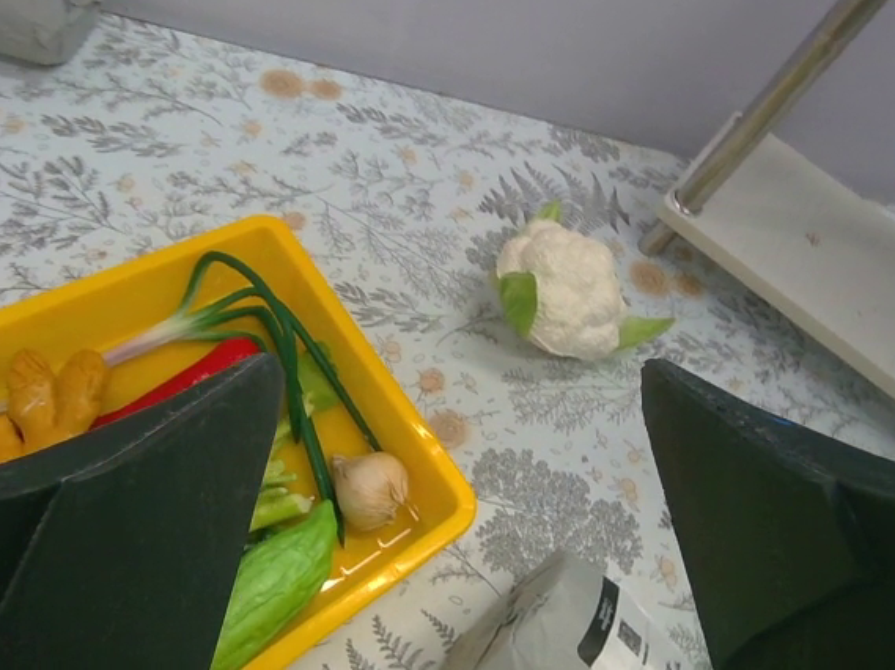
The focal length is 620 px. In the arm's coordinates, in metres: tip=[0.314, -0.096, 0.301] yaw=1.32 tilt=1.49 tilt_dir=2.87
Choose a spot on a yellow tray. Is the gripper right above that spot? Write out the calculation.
Yellow tray: pixel (95, 312)
Where the gripper would land: (332, 573)
Gap right in the image ≈ -0.162 m
Gap up in the image ≈ 0.132 m
Image right, in the arm's axes = (cos(yaw), sin(yaw)) = (cos(1.32), sin(1.32)) = (0.248, 0.969)
Image up, in the arm's axes = (-sin(yaw), cos(yaw)) = (-0.969, 0.248)
Move = gap right * image right + gap up * image up = -0.162 * (0.248, 0.969) + 0.132 * (-0.969, 0.248) = (-0.168, -0.124) m
New position = tip + move = (0.314, -0.096) + (-0.168, -0.124) = (0.146, -0.220) m
Length of the move = sqrt((-0.168)^2 + (-0.124)^2) = 0.209 m
Lined up (within 0.02 m)? 0.209 >= 0.02, so no
